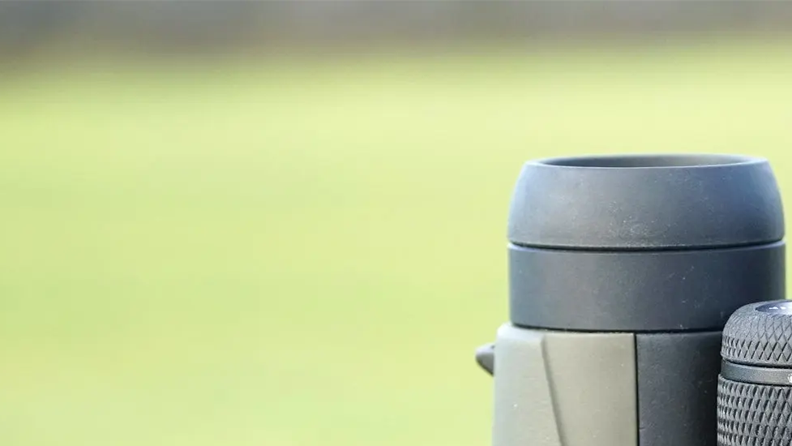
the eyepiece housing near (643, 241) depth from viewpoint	48.2 cm
